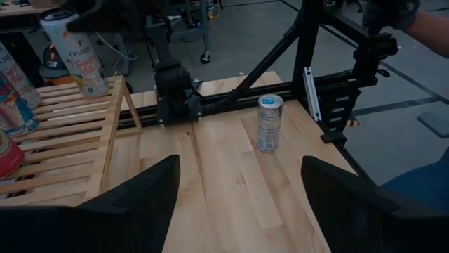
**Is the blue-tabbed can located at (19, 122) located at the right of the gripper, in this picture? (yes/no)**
No

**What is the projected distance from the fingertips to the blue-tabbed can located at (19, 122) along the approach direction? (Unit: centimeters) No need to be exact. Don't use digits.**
Twenty-five centimetres

